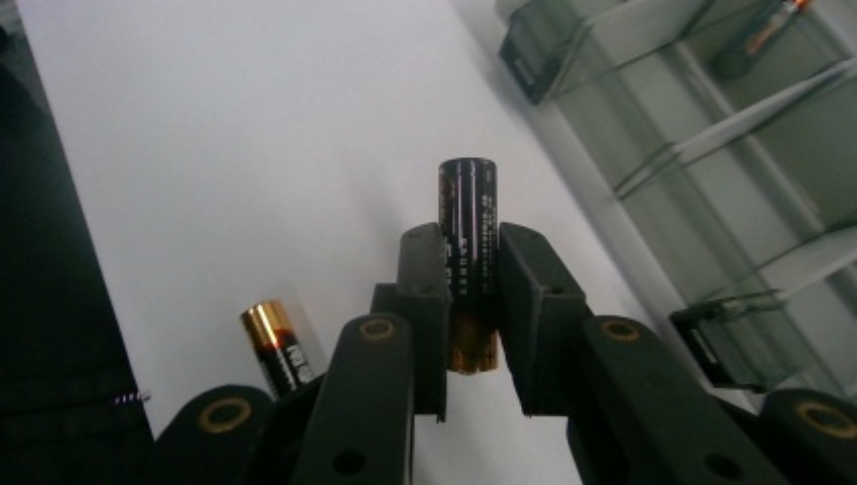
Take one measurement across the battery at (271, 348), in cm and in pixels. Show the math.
Physical span: about 1.3 cm
Endpoints: (257, 355), (296, 338)
Span in the image = sqrt((296 - 257)^2 + (355 - 338)^2) = 43 px
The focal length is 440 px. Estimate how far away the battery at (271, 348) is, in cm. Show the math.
Depth = focal length * physical span / span in the image = 440 * 1.3 / 43 = 13.3 cm
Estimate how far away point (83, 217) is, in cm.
16.6
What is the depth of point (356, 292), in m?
0.16
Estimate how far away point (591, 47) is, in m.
0.14
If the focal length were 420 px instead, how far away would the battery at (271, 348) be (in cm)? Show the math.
Depth = focal length * physical span / span in the image = 420 * 1.3 / 43 = 12.7 cm
